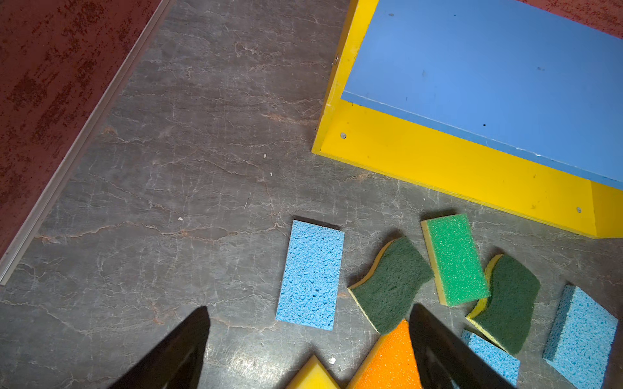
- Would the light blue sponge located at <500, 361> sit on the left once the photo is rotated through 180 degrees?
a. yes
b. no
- a.
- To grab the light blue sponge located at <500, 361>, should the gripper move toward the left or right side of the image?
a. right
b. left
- a.
